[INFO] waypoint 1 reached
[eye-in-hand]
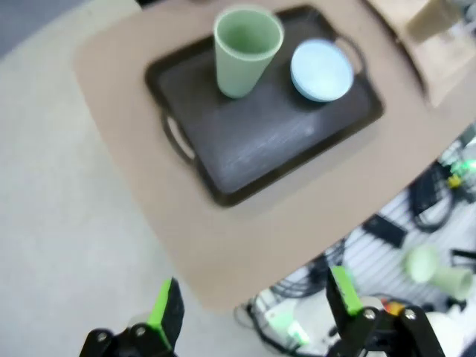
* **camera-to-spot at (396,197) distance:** 660 mm
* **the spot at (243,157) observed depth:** 456 mm
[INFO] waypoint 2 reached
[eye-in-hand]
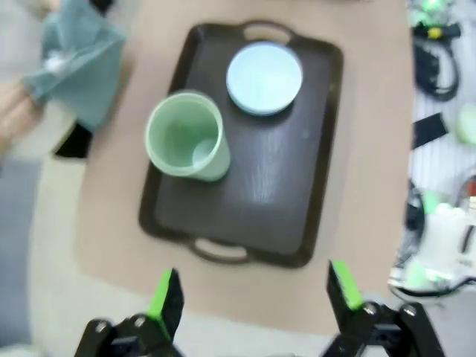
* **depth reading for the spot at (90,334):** 77 mm
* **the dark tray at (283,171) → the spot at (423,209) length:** 363 mm
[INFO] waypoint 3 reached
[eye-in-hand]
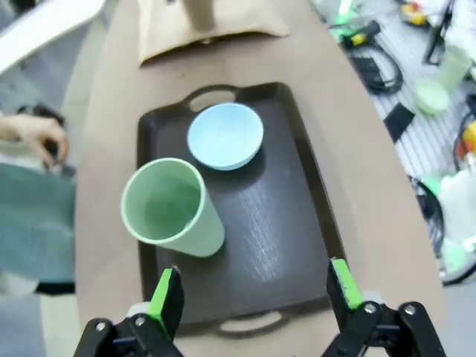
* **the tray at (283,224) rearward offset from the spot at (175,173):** 102 mm
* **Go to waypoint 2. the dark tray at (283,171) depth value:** 431 mm
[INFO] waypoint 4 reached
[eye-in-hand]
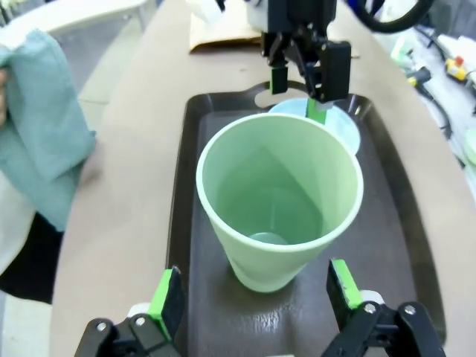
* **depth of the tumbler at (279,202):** 234 mm
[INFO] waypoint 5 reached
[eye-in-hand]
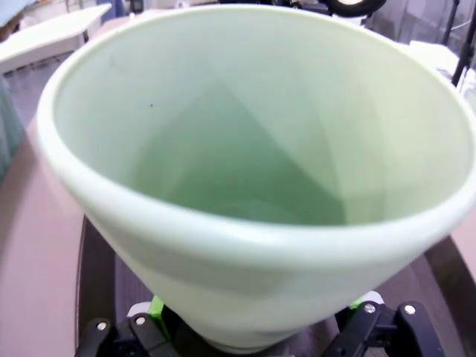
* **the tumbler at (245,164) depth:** 136 mm
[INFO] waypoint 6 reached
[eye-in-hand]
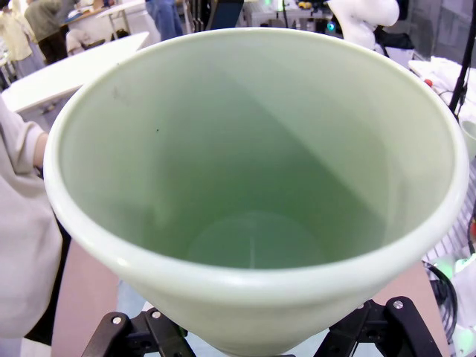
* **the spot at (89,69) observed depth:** 1080 mm
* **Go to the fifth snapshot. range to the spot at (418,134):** 77 mm
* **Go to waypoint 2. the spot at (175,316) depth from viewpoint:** 114 mm
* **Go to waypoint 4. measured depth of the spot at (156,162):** 352 mm
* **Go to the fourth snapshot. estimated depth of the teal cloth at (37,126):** 268 mm
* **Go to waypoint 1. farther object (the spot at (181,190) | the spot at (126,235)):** The spot at (126,235)
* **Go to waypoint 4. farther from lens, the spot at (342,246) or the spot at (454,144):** The spot at (454,144)
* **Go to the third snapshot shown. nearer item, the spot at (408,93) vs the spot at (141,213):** The spot at (141,213)
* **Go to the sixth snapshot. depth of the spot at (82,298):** 358 mm
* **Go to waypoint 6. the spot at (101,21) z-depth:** 3262 mm
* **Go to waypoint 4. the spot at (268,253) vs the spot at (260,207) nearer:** The spot at (268,253)
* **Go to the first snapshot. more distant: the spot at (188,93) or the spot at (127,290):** The spot at (127,290)
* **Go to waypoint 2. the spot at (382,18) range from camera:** 448 mm
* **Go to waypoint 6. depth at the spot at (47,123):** 2577 mm
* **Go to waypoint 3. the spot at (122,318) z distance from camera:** 357 mm
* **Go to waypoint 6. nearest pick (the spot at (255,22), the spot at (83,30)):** The spot at (255,22)
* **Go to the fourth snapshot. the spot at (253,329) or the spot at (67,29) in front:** The spot at (253,329)
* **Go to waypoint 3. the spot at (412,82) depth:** 651 mm
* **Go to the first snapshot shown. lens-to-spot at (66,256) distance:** 1224 mm
